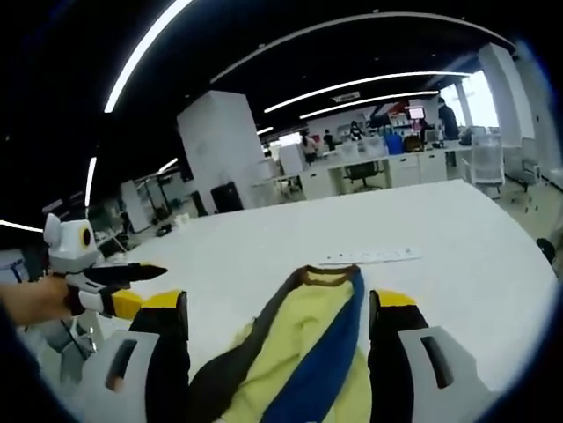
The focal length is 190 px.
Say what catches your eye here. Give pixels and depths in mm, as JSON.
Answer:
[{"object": "garment", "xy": [303, 344], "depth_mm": 250}, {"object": "narrow white strip", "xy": [369, 256], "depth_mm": 443}]

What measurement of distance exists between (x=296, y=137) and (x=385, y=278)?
496.7 cm

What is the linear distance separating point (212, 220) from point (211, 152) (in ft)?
6.63

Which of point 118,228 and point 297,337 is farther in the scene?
point 118,228

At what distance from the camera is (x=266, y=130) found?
21.254ft

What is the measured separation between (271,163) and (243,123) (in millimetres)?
1186

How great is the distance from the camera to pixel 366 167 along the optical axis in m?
2.92

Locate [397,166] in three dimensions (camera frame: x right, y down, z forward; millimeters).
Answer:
(1395, -537, 1819)

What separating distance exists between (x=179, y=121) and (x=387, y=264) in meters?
3.87

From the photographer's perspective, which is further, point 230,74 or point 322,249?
point 230,74

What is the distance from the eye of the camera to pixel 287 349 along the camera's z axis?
0.26m

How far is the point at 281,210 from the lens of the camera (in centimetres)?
108.7

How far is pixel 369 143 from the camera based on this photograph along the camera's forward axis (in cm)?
200.7

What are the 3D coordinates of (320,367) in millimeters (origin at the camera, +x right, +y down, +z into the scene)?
(61, 222, 194)

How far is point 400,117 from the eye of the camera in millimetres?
5269

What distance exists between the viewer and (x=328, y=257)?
507 mm

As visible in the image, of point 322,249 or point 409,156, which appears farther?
point 409,156

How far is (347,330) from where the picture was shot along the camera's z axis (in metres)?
0.24
